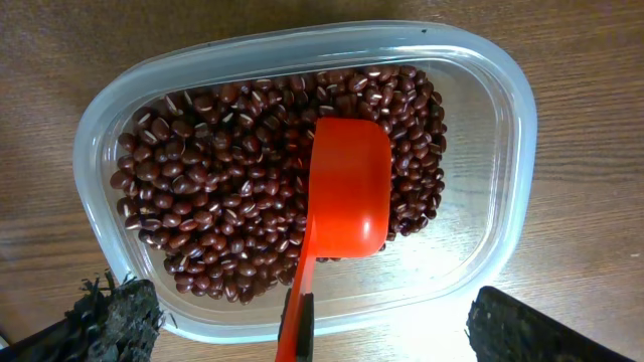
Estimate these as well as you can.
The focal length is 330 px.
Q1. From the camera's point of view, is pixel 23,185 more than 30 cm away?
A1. no

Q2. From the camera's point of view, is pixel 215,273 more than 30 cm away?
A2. no

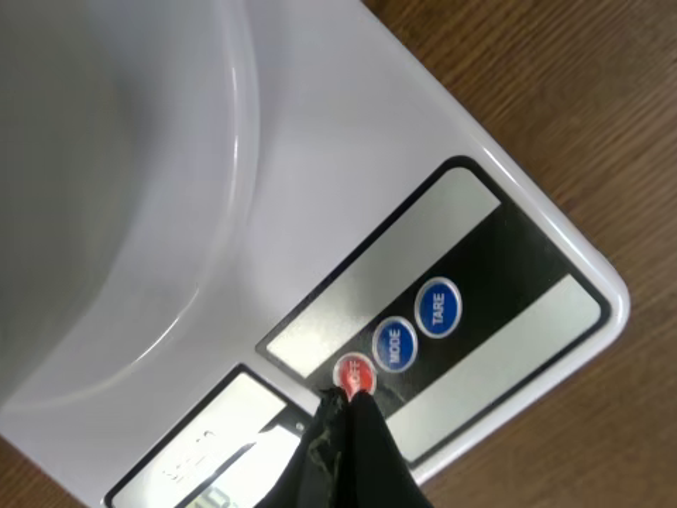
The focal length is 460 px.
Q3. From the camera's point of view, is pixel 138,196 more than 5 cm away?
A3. yes

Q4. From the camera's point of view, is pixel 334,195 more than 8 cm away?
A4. yes

